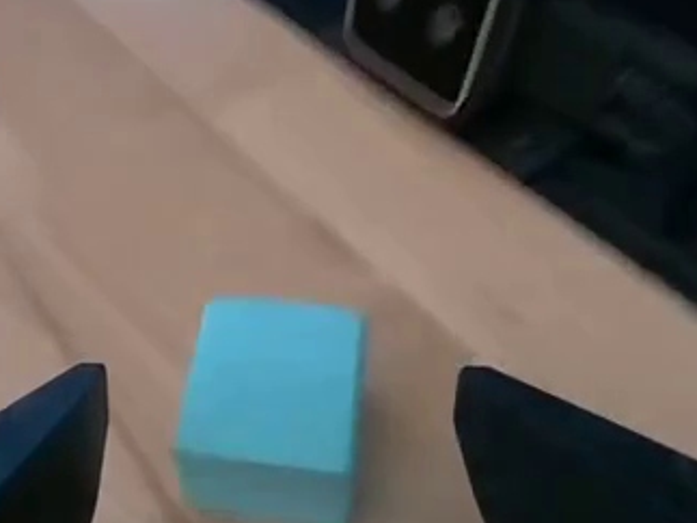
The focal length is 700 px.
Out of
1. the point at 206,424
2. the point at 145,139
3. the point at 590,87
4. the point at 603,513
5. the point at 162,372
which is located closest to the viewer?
the point at 603,513

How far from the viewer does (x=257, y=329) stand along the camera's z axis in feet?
0.395

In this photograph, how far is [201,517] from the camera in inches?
5.06

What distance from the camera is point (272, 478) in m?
0.112

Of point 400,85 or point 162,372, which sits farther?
point 400,85

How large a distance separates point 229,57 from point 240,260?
7.8 centimetres

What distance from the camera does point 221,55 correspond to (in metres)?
0.213

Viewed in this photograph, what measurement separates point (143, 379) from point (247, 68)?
0.106 meters

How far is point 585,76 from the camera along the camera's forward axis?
166 millimetres

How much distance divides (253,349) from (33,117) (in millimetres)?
122

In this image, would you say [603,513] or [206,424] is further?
[206,424]

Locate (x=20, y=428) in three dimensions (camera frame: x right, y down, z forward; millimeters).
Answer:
(-38, 19, 75)

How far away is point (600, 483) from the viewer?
7.8 cm

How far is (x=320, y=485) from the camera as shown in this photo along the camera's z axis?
0.112 metres

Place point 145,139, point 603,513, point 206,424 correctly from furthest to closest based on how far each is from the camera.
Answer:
point 145,139 > point 206,424 > point 603,513

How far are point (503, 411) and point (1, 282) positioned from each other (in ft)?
0.401

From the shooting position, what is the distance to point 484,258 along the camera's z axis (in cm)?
17.0

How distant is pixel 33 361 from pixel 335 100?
10.9cm

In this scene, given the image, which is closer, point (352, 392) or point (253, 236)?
point (352, 392)

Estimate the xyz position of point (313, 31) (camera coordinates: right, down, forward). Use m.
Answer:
(-0.011, -0.070, 0.218)

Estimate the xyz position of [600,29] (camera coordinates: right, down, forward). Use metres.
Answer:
(0.052, -0.049, 0.160)

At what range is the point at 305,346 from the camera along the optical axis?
0.119 m
